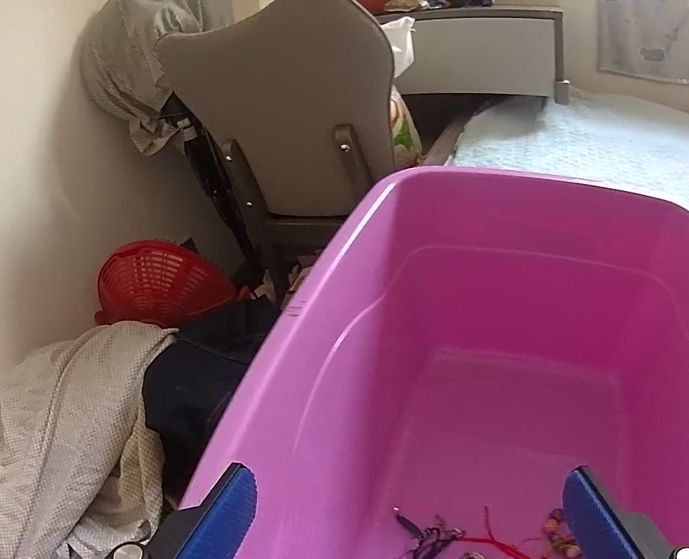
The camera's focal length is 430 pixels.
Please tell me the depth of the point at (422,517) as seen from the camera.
28.5 cm
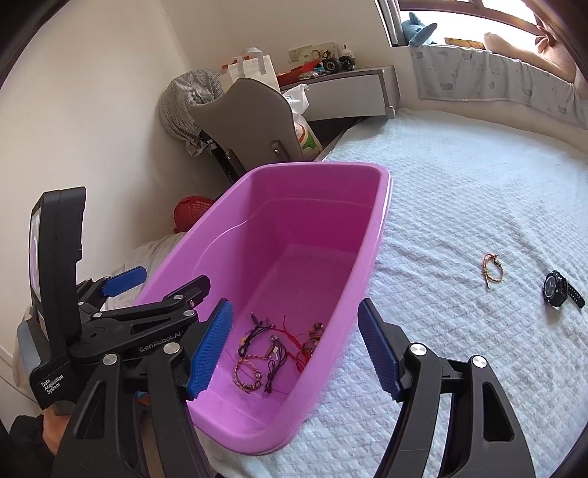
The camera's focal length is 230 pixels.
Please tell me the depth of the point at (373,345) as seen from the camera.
9.1 cm
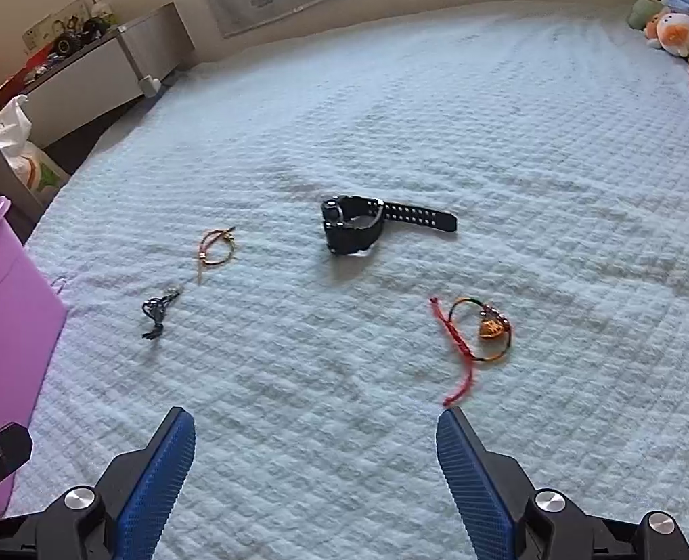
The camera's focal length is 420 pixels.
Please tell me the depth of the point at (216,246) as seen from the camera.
48.5 cm
